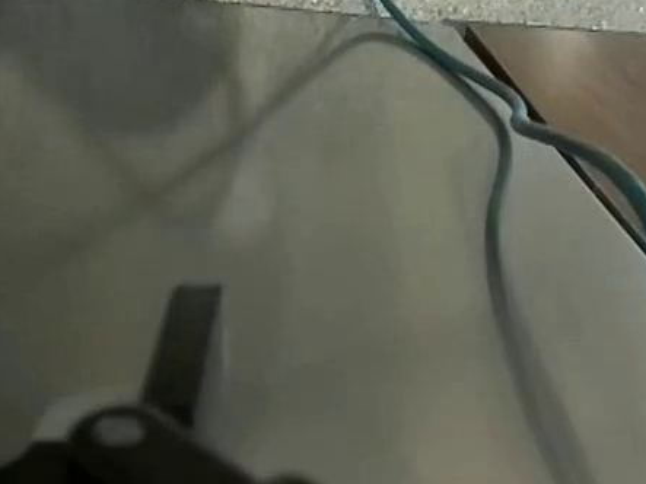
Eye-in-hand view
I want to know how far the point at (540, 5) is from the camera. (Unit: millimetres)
932 millimetres

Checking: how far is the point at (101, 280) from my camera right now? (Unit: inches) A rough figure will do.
17 inches

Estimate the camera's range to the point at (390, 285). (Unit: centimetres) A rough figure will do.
47 centimetres

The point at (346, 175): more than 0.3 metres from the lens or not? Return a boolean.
True

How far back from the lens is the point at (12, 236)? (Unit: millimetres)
460 millimetres

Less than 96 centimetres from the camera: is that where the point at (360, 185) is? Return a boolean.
True

